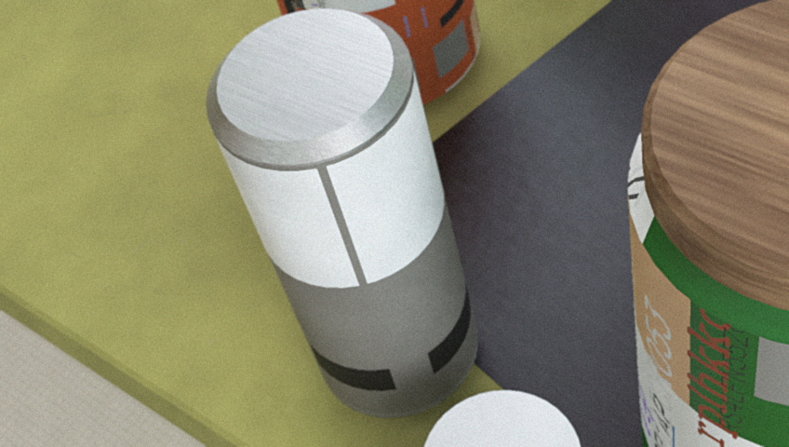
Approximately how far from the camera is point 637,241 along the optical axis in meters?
0.274

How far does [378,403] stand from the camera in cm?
38.7

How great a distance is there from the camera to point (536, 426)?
13.38 inches

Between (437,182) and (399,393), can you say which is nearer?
(437,182)

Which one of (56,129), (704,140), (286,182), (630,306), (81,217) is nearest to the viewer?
(704,140)

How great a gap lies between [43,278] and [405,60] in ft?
0.696

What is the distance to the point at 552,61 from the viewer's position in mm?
480

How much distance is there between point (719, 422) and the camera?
0.288 m

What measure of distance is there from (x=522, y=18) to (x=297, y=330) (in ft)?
0.534

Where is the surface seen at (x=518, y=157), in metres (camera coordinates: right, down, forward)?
(0.045, -0.024, 0.454)

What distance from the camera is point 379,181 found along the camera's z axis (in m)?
0.308

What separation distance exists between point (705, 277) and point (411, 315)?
0.115m

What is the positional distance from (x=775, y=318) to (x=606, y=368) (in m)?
0.149

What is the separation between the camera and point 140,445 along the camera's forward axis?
1.498 m

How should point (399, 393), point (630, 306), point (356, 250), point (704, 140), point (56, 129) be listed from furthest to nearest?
point (56, 129) > point (630, 306) > point (399, 393) > point (356, 250) > point (704, 140)

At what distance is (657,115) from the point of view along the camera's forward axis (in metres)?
0.264

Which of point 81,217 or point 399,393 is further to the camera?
point 81,217

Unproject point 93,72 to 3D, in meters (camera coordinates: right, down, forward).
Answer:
(-0.127, -0.064, 0.526)

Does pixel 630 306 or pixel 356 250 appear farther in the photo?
pixel 630 306

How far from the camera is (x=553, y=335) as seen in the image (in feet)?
1.332

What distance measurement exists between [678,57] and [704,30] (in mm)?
10

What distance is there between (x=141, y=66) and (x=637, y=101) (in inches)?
8.15

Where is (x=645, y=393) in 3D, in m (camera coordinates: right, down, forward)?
(0.066, 0.045, 0.327)
